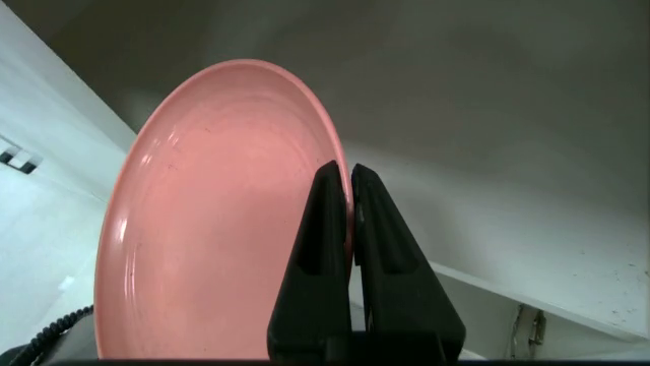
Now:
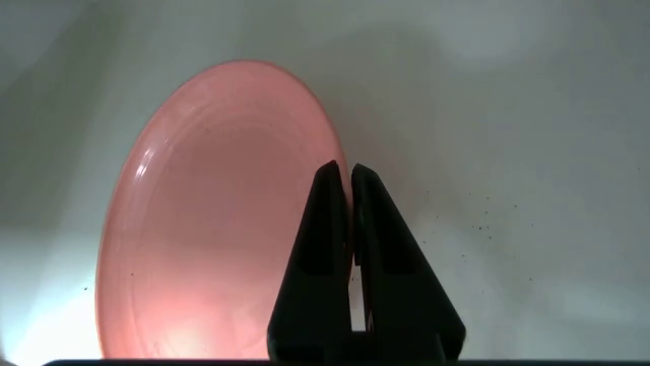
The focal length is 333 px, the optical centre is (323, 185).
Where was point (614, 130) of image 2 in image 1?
[563, 109]
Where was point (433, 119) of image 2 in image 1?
[476, 84]
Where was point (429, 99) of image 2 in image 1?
[476, 72]
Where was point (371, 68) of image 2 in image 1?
[446, 45]
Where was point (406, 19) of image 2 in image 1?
[474, 21]
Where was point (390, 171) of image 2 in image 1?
[445, 106]
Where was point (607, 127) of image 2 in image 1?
[561, 107]
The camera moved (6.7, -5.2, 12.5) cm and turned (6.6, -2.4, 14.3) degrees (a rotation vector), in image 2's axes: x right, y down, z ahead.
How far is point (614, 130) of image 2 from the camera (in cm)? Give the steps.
In image 1: (563, 109)
Lens distortion: small
Corrected for the turn = (563, 109) rotated by (-6.6, 2.4, -14.3) degrees = (555, 88)
Disparity in x = 555 - 614 = -59 px
Pixels from centre = 555 - 323 = 232 px
Depth = (focal length * move right - pixels from centre * move ahead) / disparity = (333 * 6.7 - 232 * 12.5) / (-59) = (2231.1 - 2900) / (-59) = -668.9 / (-59) = 11.3 cm
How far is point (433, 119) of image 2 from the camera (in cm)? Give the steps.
In image 1: (476, 84)
Lens distortion: small
Corrected for the turn = (476, 84) rotated by (-6.6, 2.4, -14.3) degrees = (463, 87)
Disparity in y = 87 - 119 = -32 px
Pixels from centre = 87 - 185 = -98 px
Depth = (focal length * move down - pixels from centre * move ahead) / disparity = (333 * (-5.2) - (-98) * 12.5) / (-32) = (-1731.6 - (-1225)) / (-32) = -506.6 / (-32) = 15.8 cm
